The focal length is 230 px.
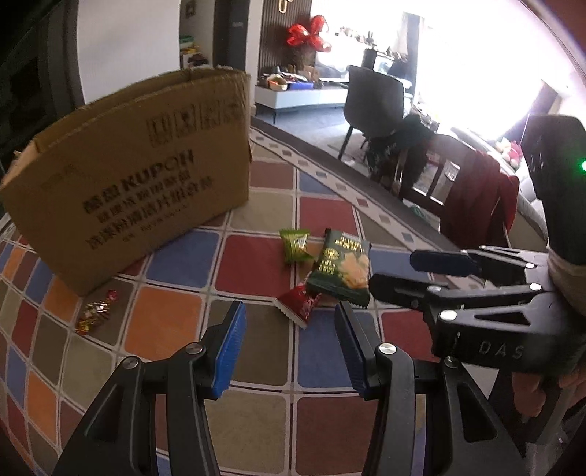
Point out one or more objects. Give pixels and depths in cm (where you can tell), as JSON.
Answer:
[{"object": "shiny candy", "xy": [97, 311]}, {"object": "red packet", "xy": [300, 302], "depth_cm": 17.5}, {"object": "open cardboard box", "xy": [132, 164], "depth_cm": 13.0}]

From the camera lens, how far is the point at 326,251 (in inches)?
7.79

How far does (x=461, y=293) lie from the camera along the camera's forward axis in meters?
0.081

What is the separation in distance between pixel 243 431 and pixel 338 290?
132mm

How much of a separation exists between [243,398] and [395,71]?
472.5cm

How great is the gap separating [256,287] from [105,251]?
0.148 meters

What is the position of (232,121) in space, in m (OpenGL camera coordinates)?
(-0.049, 0.110, -0.166)

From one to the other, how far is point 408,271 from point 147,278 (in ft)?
0.891

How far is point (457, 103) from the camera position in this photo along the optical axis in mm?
2390

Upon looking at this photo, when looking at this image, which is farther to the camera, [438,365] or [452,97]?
[452,97]

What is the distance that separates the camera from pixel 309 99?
2.136m

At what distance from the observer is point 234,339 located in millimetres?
90

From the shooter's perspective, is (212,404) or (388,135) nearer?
(212,404)

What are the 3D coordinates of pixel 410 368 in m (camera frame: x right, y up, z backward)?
(0.041, -0.041, -0.062)

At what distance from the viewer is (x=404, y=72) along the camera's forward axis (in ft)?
9.105

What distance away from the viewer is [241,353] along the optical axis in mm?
160

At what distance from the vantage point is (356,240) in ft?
0.723

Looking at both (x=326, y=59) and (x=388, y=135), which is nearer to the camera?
(x=388, y=135)
